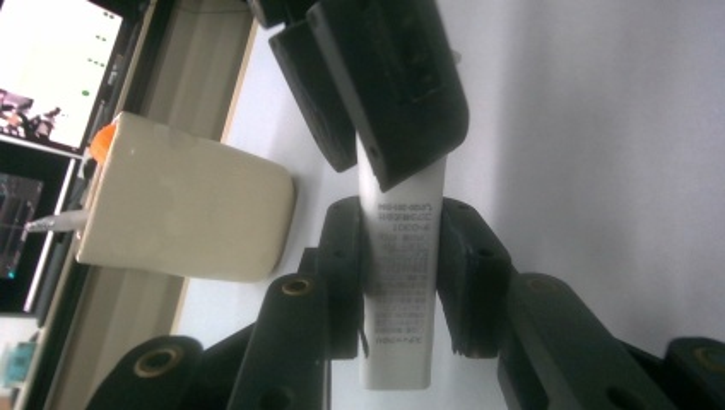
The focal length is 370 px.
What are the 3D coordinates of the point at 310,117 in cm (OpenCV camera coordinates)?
(-1.4, -2.3, 10.0)

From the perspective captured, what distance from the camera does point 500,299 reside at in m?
0.07

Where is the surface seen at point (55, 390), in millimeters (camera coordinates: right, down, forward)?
(-957, 583, 1150)

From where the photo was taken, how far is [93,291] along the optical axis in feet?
4.00

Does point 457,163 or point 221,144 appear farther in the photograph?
point 221,144

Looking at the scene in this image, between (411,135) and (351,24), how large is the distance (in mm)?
23

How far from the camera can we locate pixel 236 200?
0.22 metres

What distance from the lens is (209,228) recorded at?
208 millimetres

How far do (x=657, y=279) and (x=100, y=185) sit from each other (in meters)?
0.22

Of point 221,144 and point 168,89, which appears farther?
point 168,89

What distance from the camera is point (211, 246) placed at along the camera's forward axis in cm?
20.9

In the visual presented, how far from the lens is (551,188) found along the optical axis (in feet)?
0.39

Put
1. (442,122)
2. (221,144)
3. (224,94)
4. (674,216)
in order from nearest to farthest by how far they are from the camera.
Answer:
(442,122) < (674,216) < (221,144) < (224,94)

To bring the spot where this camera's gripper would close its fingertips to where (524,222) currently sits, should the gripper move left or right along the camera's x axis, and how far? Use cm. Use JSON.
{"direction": "right", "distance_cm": 4.4}

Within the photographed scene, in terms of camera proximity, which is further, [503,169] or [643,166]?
[503,169]

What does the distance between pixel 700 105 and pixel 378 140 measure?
0.293 feet

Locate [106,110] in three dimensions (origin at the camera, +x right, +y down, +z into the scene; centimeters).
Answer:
(-114.4, -42.3, 165.0)

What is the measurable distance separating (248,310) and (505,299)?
0.23 metres

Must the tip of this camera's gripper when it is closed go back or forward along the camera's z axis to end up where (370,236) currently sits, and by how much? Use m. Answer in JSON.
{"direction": "back", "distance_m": 0.022}

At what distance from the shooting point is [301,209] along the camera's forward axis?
24.0 centimetres

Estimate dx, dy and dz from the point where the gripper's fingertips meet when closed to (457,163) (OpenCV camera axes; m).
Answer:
(0.029, -0.024, 0.040)

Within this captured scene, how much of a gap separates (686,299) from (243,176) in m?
0.20

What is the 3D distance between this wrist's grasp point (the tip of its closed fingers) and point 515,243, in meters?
0.04

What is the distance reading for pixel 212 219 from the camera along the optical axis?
20.8 cm

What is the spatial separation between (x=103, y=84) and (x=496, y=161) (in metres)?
1.99

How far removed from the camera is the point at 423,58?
0.07 m

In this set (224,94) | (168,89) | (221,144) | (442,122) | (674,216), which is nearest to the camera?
(442,122)
